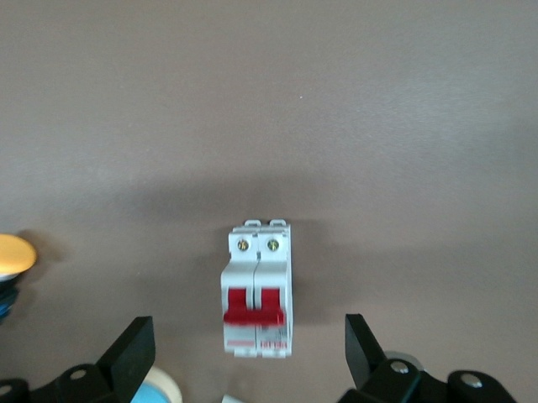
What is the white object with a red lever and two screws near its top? It is a circuit breaker.
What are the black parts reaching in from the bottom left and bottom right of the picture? They are the fingers of the gripper.
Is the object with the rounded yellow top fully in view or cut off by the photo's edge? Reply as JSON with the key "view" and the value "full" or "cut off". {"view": "cut off"}
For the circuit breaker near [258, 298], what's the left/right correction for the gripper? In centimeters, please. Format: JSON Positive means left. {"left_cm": -0.4}
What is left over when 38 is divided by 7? The remainder is 3.
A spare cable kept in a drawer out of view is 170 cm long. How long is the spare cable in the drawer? The spare cable is 170 cm long.
